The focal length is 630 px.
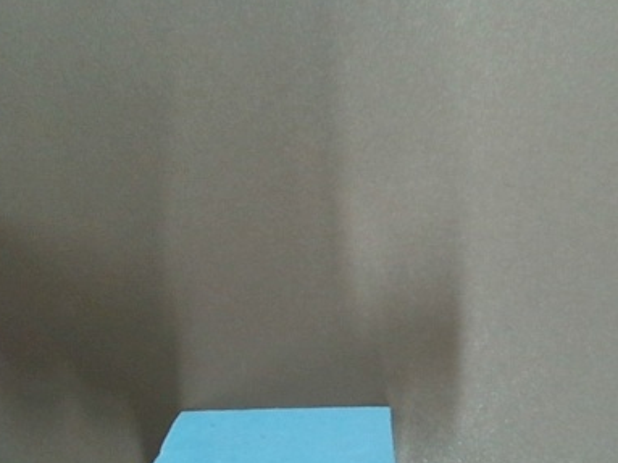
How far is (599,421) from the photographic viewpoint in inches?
6.52

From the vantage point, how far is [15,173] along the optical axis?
0.17 metres

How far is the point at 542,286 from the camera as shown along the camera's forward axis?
0.17m

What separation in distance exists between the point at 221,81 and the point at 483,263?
8.4 centimetres

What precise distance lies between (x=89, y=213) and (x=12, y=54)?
46 millimetres

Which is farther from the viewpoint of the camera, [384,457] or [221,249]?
[221,249]

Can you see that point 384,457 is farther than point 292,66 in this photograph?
No

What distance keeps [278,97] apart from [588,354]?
0.352 ft

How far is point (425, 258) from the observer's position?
167mm

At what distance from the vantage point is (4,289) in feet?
0.57

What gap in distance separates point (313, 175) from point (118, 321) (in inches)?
2.64

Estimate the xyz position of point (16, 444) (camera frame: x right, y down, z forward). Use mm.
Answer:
(-84, 61, 175)

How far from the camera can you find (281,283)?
16.9 centimetres

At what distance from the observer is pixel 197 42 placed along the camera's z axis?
167 millimetres

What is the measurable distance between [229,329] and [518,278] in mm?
79

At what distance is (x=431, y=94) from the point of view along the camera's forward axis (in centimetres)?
16.5

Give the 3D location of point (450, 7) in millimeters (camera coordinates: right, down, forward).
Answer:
(36, -56, 164)

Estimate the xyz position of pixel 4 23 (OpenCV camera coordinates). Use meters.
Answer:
(-0.080, -0.054, 0.170)

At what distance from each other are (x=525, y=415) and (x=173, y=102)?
4.99 inches

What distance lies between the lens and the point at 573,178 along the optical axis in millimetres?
164

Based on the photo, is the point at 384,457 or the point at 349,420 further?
the point at 349,420
